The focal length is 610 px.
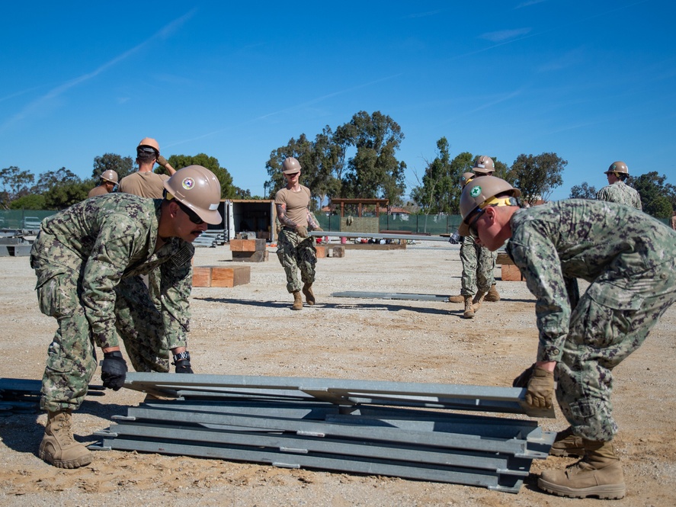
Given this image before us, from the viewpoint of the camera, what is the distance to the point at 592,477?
11.2 ft

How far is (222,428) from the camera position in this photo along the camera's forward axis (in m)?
3.98

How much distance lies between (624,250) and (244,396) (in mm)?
2618

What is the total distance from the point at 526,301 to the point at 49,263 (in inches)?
358

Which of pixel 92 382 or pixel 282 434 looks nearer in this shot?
pixel 282 434

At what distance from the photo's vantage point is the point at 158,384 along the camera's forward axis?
4064mm

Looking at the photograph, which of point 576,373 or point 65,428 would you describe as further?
point 65,428

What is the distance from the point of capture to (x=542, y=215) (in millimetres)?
3392

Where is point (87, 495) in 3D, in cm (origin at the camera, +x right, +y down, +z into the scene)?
(-143, 137, 347)

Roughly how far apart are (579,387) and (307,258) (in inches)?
274

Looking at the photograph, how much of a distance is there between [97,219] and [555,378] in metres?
2.97

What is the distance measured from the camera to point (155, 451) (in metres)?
4.08

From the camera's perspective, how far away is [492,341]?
25.1ft

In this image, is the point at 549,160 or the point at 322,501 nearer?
the point at 322,501

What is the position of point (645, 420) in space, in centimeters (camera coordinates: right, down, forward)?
(234, 127, 460)

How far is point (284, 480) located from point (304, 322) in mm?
5276

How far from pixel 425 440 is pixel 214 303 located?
25.6 feet

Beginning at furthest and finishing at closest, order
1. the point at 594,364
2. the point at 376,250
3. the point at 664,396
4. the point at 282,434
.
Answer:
the point at 376,250 → the point at 664,396 → the point at 282,434 → the point at 594,364

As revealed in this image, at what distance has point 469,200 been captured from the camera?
3.64 meters

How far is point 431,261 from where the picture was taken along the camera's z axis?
23.7 meters

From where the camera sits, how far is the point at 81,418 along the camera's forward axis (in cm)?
481

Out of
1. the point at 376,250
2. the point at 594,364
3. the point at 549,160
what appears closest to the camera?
the point at 594,364

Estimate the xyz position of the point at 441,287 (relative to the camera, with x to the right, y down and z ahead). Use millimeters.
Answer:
(2368, 766, 13866)
